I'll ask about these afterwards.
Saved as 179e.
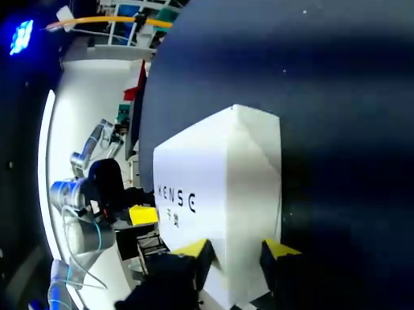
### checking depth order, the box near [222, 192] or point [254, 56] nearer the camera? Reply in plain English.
The box near [222, 192] is closest.

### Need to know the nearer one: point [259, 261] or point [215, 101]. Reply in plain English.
Pretty sure it's point [259, 261].

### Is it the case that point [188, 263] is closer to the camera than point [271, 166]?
yes

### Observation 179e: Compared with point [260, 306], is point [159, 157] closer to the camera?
no

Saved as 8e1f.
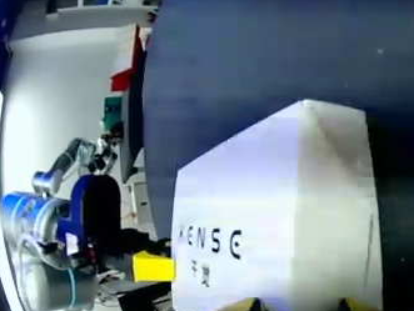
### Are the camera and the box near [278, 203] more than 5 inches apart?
no

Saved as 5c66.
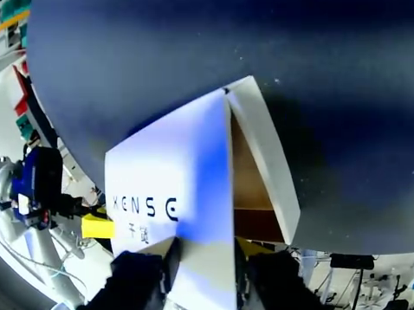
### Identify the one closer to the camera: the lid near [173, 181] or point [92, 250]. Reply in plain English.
Should be the lid near [173, 181].

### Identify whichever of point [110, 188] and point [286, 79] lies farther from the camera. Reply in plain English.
Point [110, 188], it's more distant.

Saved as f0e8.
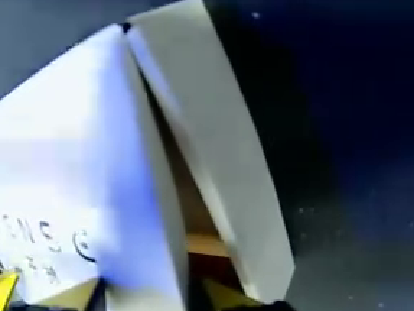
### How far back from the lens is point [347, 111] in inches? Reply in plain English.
About 4 inches.

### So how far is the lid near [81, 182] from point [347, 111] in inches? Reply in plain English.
I'd say 4 inches.

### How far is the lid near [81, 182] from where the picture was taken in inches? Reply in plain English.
Maybe 4 inches.

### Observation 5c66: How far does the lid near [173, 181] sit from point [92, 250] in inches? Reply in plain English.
I get 130 inches.

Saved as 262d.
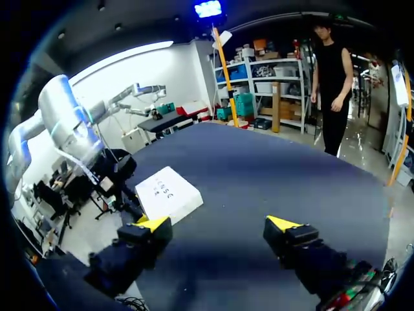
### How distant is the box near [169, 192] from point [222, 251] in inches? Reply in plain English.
My estimate is 8 inches.

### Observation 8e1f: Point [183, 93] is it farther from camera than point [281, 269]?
yes

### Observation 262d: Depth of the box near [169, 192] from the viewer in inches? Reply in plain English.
Roughly 14 inches from the viewpoint.

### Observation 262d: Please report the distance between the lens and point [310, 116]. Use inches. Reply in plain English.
Its depth is about 84 inches.

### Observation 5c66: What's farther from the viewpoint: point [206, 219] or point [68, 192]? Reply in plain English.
Point [68, 192] sits farther back.

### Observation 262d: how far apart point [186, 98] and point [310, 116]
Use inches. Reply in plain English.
~117 inches

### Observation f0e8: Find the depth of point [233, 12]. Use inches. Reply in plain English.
Approximately 4 inches.

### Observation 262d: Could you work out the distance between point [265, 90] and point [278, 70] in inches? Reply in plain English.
The distance is about 22 inches.

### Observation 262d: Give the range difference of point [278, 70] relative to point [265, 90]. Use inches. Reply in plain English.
Looks like -19 inches.

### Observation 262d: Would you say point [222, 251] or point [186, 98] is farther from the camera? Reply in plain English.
It's point [186, 98].

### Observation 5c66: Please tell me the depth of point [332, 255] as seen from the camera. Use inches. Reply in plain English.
About 26 inches.

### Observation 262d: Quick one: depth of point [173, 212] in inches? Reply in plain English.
I'd estimate 12 inches.

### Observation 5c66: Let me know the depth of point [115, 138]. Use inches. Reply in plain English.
I'd estimate 11 inches.

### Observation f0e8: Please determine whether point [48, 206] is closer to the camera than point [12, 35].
yes

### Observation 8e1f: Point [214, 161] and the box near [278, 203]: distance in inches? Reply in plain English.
The distance is about 3 inches.

